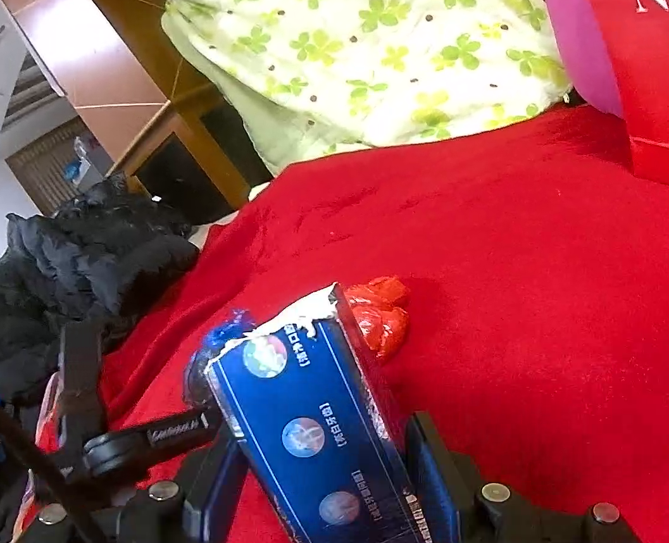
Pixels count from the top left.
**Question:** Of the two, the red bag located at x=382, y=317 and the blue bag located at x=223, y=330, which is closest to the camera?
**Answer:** the red bag

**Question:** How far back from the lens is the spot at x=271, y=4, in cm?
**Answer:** ~88.0 cm

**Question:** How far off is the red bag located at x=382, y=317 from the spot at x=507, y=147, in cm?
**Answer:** ~38.4 cm

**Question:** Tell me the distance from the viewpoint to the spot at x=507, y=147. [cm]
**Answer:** ~52.4 cm

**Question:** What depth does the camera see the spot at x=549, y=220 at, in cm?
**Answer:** ~33.0 cm

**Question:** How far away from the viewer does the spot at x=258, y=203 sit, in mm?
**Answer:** ~766 mm

